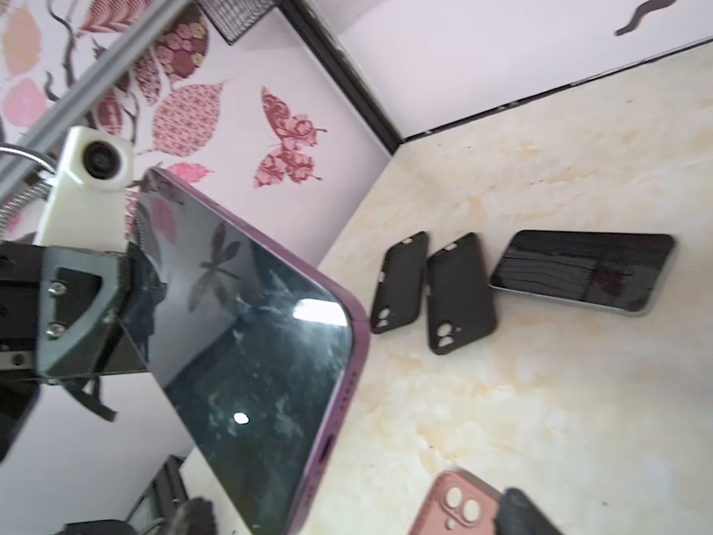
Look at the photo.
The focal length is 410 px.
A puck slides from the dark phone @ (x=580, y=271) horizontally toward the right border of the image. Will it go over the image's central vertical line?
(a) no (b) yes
a
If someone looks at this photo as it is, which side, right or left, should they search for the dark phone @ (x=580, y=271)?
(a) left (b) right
b
